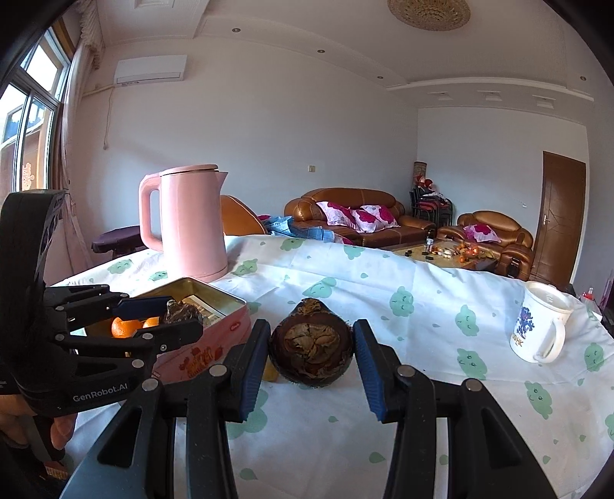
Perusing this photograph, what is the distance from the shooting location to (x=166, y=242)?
0.41 metres

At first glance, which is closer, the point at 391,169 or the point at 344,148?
the point at 344,148

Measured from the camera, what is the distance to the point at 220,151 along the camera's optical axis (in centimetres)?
221.5

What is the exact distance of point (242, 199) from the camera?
2531 mm

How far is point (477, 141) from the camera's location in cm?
295.2

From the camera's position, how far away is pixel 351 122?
302.1 cm

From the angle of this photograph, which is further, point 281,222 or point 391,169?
point 391,169

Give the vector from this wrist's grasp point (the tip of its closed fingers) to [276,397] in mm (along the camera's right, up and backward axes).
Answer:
(-33, -92, -71)

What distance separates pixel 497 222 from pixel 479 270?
197.2 centimetres

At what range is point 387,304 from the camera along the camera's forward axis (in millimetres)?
378

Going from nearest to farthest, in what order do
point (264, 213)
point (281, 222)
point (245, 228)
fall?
1. point (245, 228)
2. point (281, 222)
3. point (264, 213)

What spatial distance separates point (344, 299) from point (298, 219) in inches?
89.67

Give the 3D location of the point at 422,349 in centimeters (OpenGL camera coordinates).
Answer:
(14.6, -11.0, -26.6)

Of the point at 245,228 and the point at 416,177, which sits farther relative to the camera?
the point at 416,177

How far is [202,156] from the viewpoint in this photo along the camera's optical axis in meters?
2.12

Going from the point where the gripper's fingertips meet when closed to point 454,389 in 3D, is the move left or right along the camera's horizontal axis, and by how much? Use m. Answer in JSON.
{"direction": "right", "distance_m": 0.050}

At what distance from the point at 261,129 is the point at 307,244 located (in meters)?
2.49

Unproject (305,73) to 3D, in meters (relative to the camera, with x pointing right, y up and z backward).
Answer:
(-0.061, 2.543, -2.373)

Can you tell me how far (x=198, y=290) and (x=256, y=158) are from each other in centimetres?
250.5

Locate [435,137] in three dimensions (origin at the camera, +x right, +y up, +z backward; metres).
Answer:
(2.434, 2.458, -3.616)

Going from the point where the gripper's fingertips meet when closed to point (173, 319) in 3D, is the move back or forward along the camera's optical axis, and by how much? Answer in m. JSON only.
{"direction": "forward", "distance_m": 0.026}

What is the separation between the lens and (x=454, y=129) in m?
3.24

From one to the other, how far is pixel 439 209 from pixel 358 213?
1737mm

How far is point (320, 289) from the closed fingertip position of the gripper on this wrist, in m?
0.29

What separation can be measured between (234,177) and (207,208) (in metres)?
2.26

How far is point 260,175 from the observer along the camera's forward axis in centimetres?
256.3

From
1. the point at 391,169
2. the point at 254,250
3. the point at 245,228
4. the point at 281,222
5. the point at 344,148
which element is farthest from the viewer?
the point at 391,169
